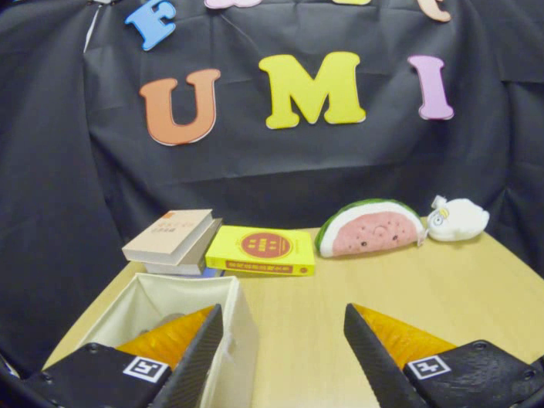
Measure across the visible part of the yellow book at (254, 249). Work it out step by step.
Real size ≈ 26.3 cm
Endpoints: (209, 246), (314, 254)
Size in pixels = √((314 - 209)² + (254 - 246)²) = 105 px
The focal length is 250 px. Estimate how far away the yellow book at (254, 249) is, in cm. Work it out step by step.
Depth = focal length · real size / size in pixels = 250 · 26.3 / 105 = 62.6 cm
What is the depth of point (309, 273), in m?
0.566
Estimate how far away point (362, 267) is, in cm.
58.8
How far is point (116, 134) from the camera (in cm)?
83.3
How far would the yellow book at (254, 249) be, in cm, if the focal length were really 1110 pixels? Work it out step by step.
Depth = focal length · real size / size in pixels = 1110 · 26.3 / 105 = 278.0 cm
